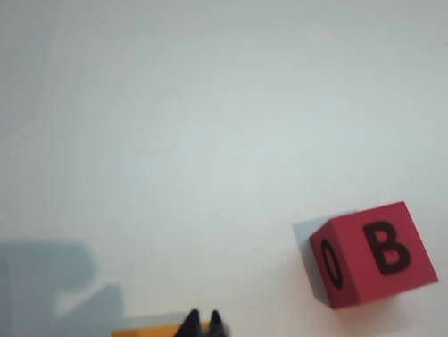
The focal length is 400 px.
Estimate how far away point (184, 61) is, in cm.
34.1
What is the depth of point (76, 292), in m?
0.258
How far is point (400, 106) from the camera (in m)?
0.349
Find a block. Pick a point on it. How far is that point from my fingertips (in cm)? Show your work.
Where the fingertips would meet: at (203, 326), depth ≈ 9.5 cm
Block: at (371, 256), depth ≈ 23.9 cm
Forward = object depth - fingertip depth = 23.9 - 9.5 = 14.4 cm
Right of the fingertips ≈ 8.5 cm
Down from the fingertips ≈ 1.7 cm
Distance = √(forward² + right² + down²) = √(14.4² + 8.5² + 1.7²) = 16.8 cm
